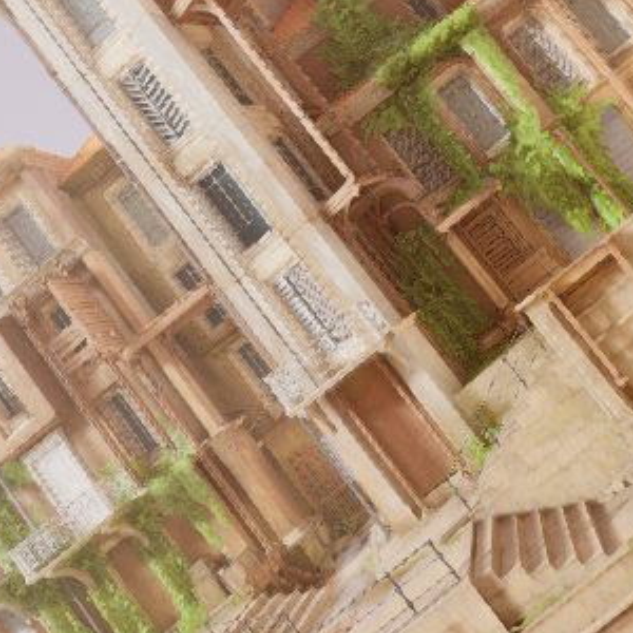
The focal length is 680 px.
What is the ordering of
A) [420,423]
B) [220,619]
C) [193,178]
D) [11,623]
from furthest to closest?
[11,623], [220,619], [193,178], [420,423]

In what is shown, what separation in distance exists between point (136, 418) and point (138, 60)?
40.8 ft

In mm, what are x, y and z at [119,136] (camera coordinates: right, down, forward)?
(-5612, -5401, 20665)

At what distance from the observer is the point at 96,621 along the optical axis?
26.0m

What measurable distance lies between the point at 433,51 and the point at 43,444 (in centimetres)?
1888

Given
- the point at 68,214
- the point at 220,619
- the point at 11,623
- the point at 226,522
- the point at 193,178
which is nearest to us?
the point at 193,178

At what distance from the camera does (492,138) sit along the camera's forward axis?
20.8 m

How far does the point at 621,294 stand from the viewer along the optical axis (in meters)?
14.9

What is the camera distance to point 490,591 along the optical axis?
13236 mm

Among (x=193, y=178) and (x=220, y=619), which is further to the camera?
(x=220, y=619)

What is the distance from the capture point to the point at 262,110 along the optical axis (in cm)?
2145

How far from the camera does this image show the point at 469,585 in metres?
13.1

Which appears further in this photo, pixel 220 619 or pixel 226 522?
pixel 226 522

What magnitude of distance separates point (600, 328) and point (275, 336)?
29.6ft

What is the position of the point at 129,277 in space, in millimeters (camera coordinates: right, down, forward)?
(-6710, -1653, 26965)

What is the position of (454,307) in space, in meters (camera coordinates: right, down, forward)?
(4.23, -0.34, 20.15)

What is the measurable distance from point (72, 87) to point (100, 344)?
323 inches

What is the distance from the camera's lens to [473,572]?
13637mm

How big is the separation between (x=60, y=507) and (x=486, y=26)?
71.3ft

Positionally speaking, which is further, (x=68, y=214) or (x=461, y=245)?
(x=68, y=214)

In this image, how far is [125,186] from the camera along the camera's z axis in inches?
1078

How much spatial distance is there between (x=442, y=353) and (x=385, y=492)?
4050 mm

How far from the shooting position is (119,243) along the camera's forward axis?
89.4 feet
